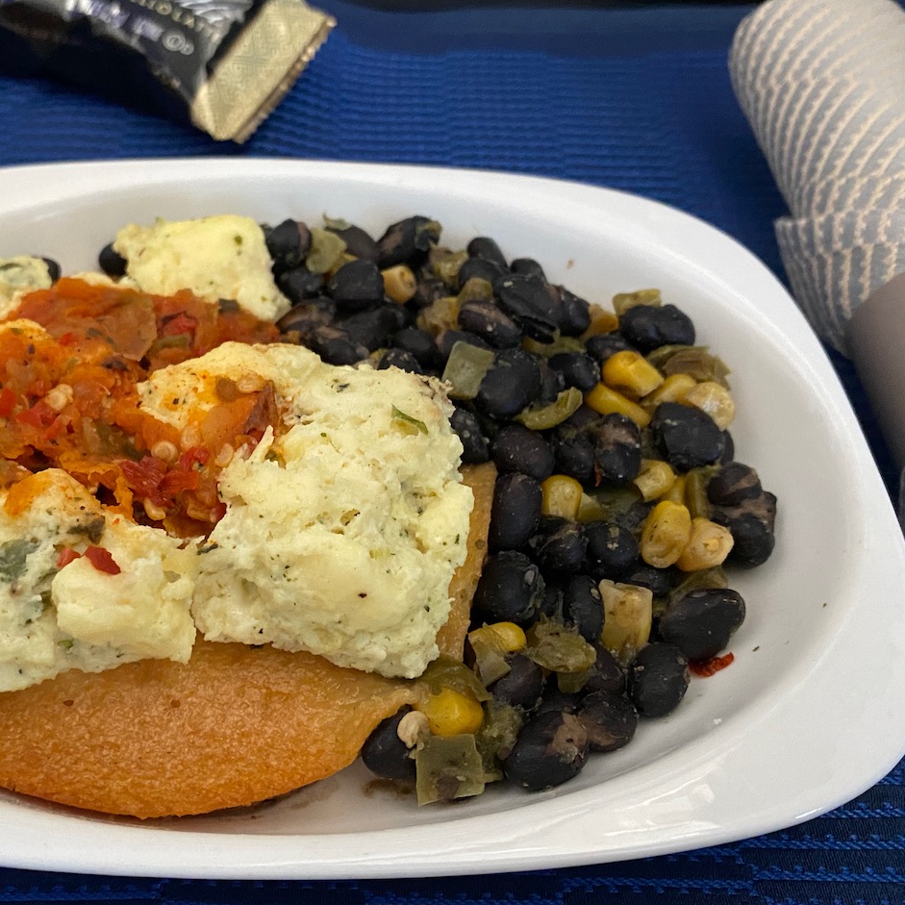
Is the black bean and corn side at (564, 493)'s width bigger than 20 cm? no
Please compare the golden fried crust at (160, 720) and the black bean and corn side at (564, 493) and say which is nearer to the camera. golden fried crust
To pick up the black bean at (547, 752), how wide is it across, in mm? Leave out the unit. 10
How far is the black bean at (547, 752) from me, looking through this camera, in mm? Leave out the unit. 180
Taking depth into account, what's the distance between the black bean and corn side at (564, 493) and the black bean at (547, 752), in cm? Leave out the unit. 4.8
